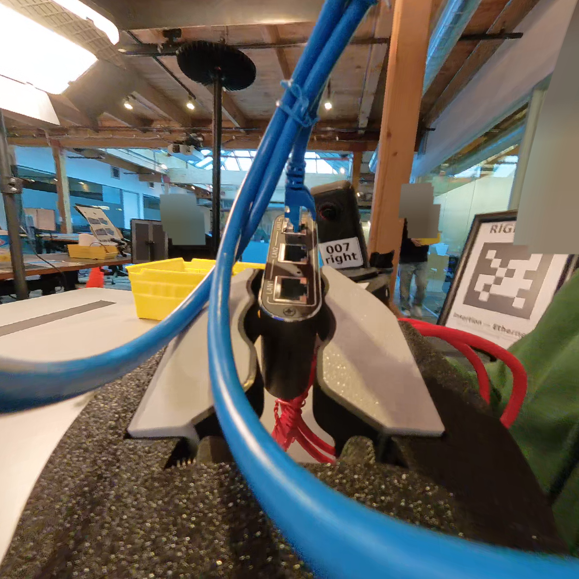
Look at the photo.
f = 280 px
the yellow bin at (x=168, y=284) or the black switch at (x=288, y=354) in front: the black switch
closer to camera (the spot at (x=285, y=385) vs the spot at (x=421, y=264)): the spot at (x=285, y=385)
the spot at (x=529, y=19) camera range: 2.61 m
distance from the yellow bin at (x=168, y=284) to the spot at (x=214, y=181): 1.28 m
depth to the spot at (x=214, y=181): 1.64 m
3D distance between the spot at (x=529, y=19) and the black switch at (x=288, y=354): 4.12 m
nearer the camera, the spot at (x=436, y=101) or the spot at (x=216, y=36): the spot at (x=216, y=36)
